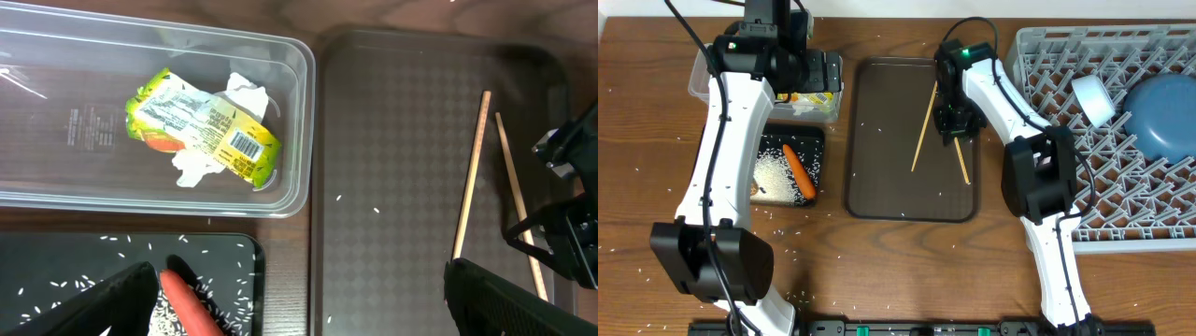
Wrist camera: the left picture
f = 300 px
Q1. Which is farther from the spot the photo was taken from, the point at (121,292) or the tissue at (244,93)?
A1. The tissue at (244,93).

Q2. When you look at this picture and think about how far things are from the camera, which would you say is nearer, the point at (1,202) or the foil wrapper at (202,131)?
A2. The point at (1,202).

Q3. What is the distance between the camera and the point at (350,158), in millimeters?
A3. About 325 millimeters.

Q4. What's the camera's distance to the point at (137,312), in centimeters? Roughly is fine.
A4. About 8 centimeters.

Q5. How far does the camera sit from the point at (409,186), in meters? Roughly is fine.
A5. About 0.33 meters.

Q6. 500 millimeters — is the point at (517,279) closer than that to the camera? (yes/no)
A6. Yes.

